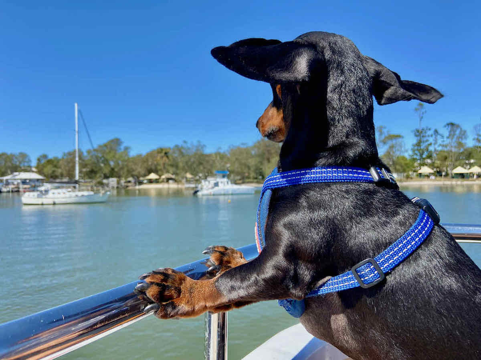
[INFO] depth to the black plastic buckle near 377,270: 45.9 cm
[INFO] depth at point 354,95: 54.8 cm
[INFO] spatial distance point 286,242 to the black plastic buckle near 377,270: 8.7 cm
[INFO] estimated 3D distance, point 354,95 to point 417,269: 19.9 cm
[INFO] sensor-to-point 403,239 distance: 47.2 cm
